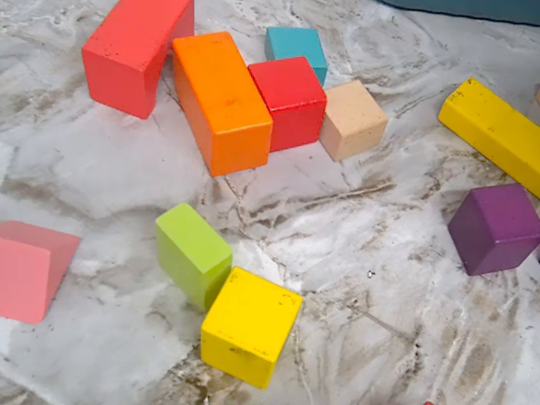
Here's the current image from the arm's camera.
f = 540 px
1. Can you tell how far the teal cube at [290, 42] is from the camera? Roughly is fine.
29 centimeters
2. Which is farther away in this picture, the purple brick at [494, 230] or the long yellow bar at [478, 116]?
The long yellow bar
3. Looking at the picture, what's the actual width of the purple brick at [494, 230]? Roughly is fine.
4 centimeters
